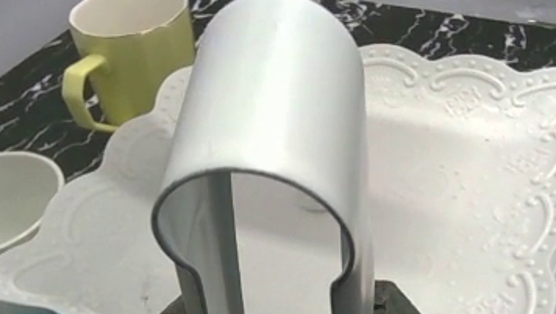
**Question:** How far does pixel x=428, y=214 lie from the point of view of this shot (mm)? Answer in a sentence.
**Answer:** In this image, the depth of pixel x=428, y=214 is roughly 259mm.

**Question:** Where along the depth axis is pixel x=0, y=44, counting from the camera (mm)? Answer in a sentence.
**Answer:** The camera sees pixel x=0, y=44 at a depth of 732mm.

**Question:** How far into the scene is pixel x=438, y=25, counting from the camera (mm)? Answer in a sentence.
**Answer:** Relative to the camera, pixel x=438, y=25 sits at a depth of 664mm.

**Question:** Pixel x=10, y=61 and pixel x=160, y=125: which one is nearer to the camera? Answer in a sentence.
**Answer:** Depth-wise, of pixel x=10, y=61 and pixel x=160, y=125, the nearer is pixel x=160, y=125.

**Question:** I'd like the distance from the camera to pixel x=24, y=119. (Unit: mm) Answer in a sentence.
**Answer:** The estimated depth of pixel x=24, y=119 from the camera is 607mm.

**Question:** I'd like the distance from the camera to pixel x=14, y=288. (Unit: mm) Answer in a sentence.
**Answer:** The distance from the camera to pixel x=14, y=288 is 244mm.

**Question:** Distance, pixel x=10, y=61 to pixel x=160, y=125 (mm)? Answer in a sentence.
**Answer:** Between pixel x=10, y=61 and pixel x=160, y=125, the distance is 489mm.

